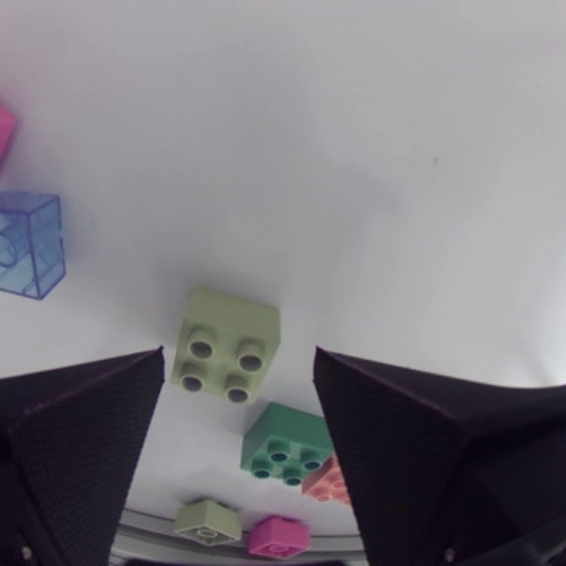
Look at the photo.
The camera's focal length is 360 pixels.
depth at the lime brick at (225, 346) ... 111 millimeters
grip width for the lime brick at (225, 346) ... 30 millimeters
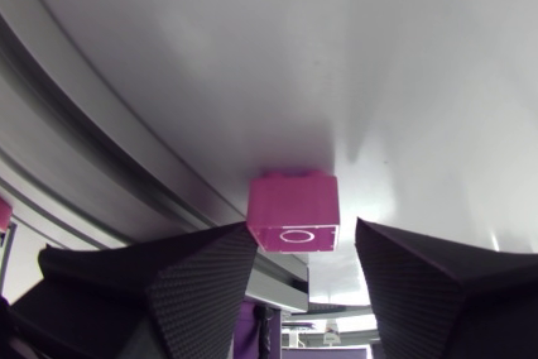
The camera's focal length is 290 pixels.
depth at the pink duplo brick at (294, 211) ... 106 millimeters
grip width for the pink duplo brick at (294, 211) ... 35 millimeters
